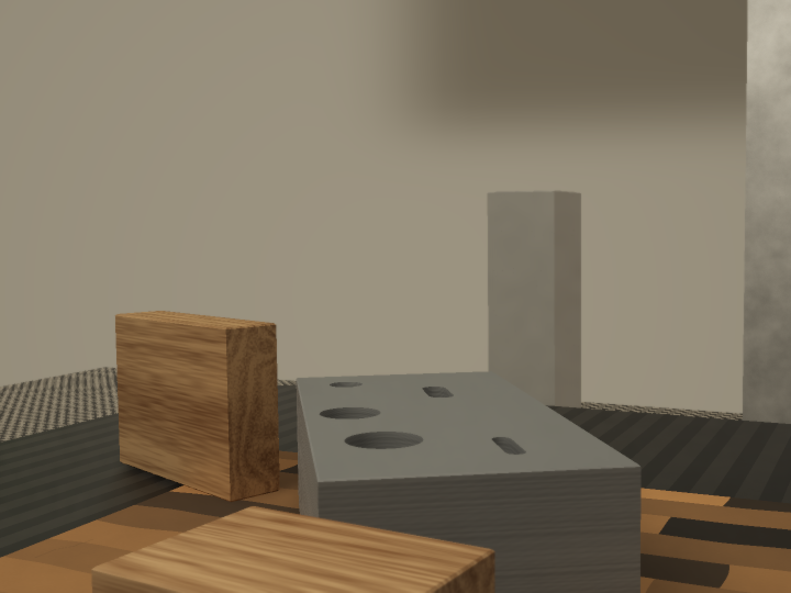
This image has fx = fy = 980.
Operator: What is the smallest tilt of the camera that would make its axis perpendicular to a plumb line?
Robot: 4°.
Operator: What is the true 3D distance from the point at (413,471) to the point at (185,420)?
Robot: 217 millimeters.
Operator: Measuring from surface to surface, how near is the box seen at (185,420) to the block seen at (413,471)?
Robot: 23 millimeters.
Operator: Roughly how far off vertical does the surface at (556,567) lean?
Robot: 0°.
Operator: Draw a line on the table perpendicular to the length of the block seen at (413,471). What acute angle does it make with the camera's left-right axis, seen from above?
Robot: 8°.
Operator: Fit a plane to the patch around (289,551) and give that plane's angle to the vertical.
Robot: 90°.
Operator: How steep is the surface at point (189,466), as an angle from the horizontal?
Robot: 90°.
